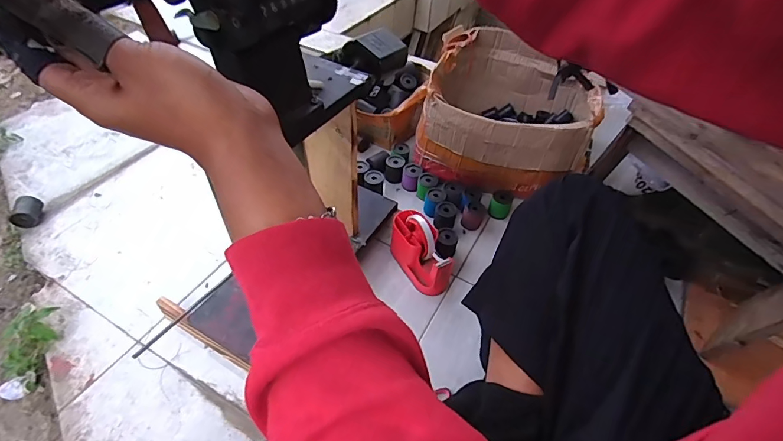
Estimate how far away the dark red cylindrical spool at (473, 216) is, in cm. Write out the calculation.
Opposite edges: (473, 202), (473, 230)
True span ~ 6.1 cm
Span in the image = 230 - 202 = 28 px
Focal length ~ 410 px
Depth = focal length * true span / span in the image = 410 * 6.1 / 28 = 89.3 cm
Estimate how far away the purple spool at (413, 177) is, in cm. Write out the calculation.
Opposite edges: (415, 164), (406, 190)
True span ~ 6.5 cm
Span in the image = sqrt((415 - 406)**2 + (190 - 164)**2) = 28 px
Depth = focal length * true span / span in the image = 410 * 6.5 / 28 = 95.2 cm
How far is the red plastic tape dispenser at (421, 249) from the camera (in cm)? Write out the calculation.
Opposite edges: (395, 214), (445, 290)
True span ~ 17.1 cm
Span in the image = sqrt((445 - 395)**2 + (290 - 214)**2) = 91 px
Depth = focal length * true span / span in the image = 410 * 17.1 / 91 = 77.0 cm
